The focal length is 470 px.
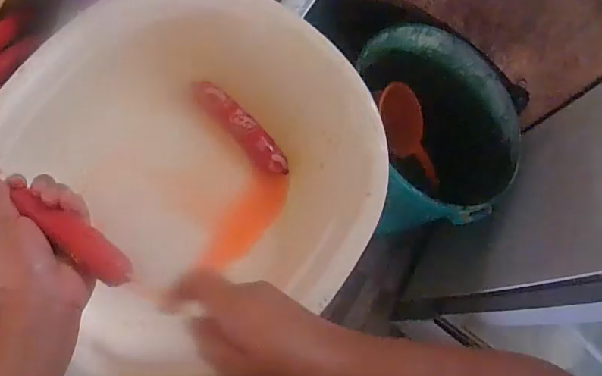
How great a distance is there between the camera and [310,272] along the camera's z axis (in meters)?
0.382

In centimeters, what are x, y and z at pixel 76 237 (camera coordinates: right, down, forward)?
(-15.1, 3.3, 28.7)

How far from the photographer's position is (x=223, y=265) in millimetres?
434

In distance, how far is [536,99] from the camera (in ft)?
3.677

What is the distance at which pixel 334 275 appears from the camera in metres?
0.373

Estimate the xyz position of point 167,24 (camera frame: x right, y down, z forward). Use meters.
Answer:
(-0.112, -0.150, 0.392)

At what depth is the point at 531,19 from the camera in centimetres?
94.8

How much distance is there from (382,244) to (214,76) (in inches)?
39.80

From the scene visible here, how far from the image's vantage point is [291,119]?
45.2 cm

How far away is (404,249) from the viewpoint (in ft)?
4.482

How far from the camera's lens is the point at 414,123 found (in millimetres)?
1155

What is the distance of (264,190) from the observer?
18.10 inches

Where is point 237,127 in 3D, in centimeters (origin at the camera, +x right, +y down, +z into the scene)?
(-6.1, -5.9, 45.4)
